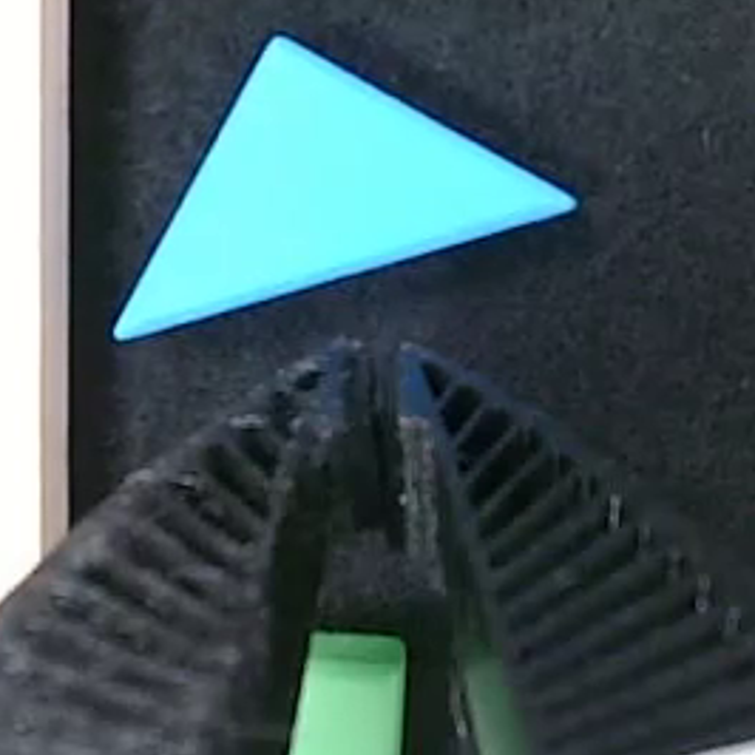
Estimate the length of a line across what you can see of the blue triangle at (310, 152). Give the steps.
Actual size ≈ 2.4 cm
Edge pixels: (277, 37), (346, 274)
Size in pixels = √((346 - 277)² + (274 - 37)²) = 247 px
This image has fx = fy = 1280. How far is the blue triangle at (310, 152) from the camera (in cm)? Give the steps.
Depth = focal length · actual size / size in pixels = 1280 · 2.4 / 247 = 12.4 cm
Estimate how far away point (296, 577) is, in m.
0.106
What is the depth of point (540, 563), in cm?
10.1
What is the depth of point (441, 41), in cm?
13.3
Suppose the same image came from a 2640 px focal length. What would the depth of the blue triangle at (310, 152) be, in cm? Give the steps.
Depth = focal length · actual size / size in pixels = 2640 · 2.4 / 247 = 25.7 cm
